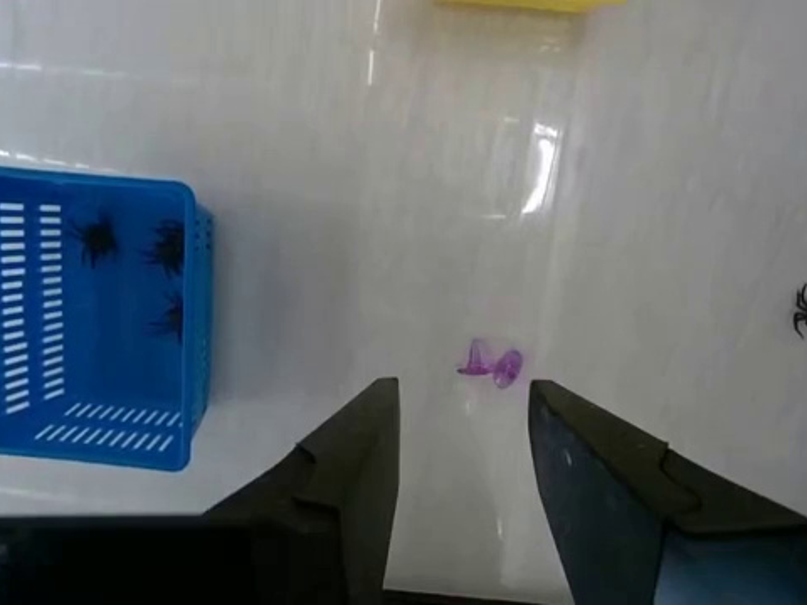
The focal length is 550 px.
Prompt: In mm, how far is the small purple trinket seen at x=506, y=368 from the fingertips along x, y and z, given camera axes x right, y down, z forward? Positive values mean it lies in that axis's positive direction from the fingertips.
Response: [45, 18, 223]

